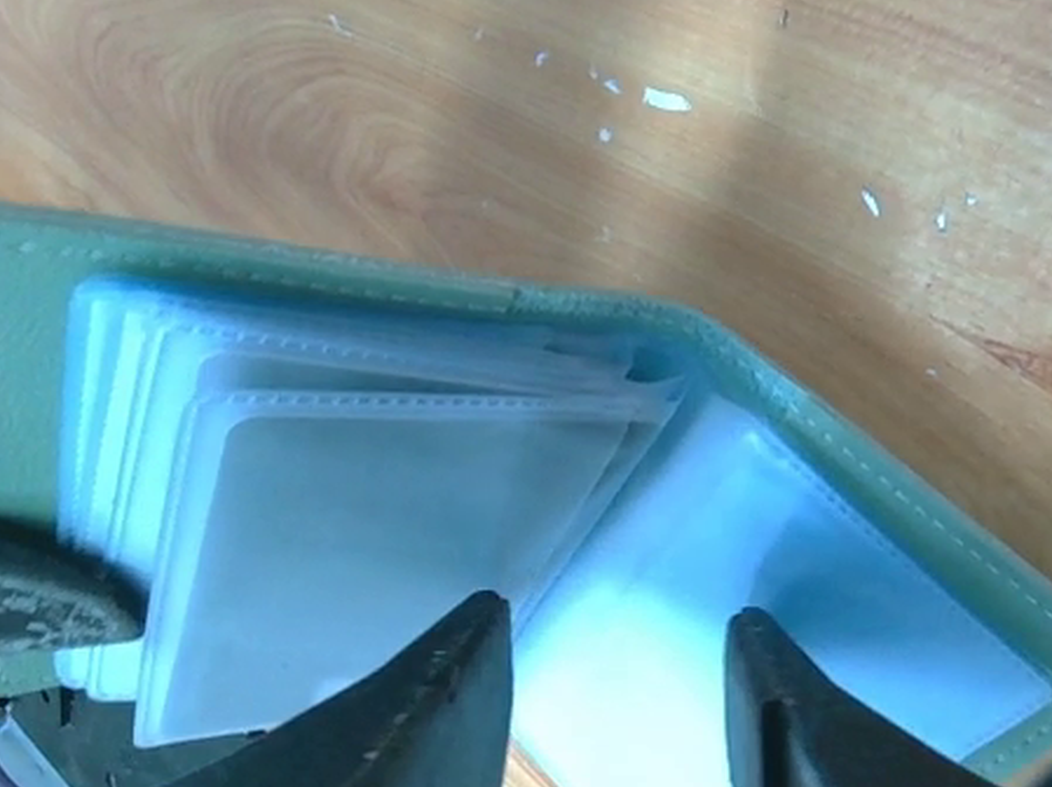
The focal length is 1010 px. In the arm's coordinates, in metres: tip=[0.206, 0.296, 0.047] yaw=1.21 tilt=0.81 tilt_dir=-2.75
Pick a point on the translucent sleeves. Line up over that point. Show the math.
Translucent sleeves: at (352, 502)
Spot straight below the gripper: (631, 608)
Error right in the image ≈ -0.015 m
Error up in the image ≈ 0.024 m
Image right, in the arm's axes = (cos(yaw), sin(yaw)) = (cos(1.21), sin(1.21)) = (0.353, 0.936)
Image up, in the arm's axes = (-sin(yaw), cos(yaw)) = (-0.936, 0.353)
Move = error right × image right + error up × image up = -0.015 × (0.353, 0.936) + 0.024 × (-0.936, 0.353) = (-0.028, -0.006) m
Goal = tip + move = (0.206, 0.296) + (-0.028, -0.006) = (0.178, 0.290) m
Distance to move = √((-0.028)² + (-0.006)²) = 0.029 m
Lined up to begin with (within 0.02 m)? 0.029 ≥ 0.02, so no
